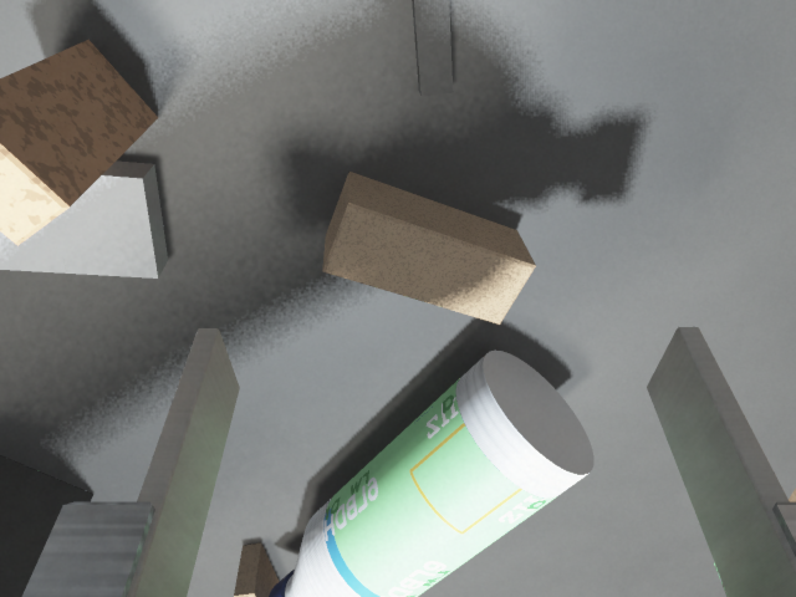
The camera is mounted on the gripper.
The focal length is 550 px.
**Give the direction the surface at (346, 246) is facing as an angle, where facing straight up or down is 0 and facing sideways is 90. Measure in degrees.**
0

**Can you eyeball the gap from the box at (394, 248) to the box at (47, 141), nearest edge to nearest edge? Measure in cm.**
5.8

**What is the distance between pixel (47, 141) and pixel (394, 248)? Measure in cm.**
8.9

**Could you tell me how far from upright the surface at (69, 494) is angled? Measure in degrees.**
0

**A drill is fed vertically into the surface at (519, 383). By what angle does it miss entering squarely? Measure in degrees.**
90

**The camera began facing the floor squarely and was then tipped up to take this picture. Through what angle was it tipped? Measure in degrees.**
35

